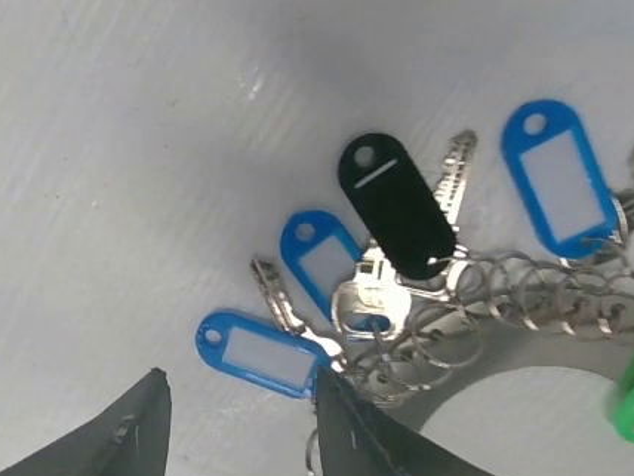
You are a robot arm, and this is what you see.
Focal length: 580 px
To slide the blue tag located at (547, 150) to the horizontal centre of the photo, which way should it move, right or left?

left

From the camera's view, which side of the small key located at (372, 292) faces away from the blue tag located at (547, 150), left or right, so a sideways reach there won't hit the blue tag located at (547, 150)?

left

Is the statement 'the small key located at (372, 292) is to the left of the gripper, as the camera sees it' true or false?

false

